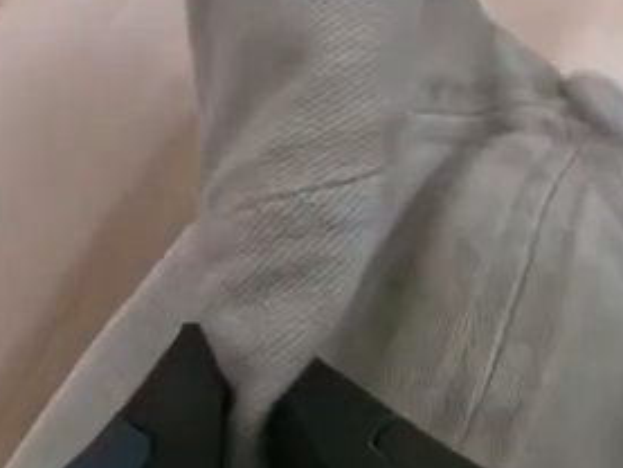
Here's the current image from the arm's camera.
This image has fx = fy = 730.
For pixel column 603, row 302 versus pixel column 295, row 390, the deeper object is pixel column 603, row 302.
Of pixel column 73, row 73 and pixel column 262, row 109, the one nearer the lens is pixel column 262, row 109.
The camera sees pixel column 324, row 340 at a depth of 9 centimetres.
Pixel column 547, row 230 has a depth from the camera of 15 centimetres.
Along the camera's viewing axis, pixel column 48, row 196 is 15 centimetres out.
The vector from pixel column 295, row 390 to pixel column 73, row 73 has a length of 10 centimetres.
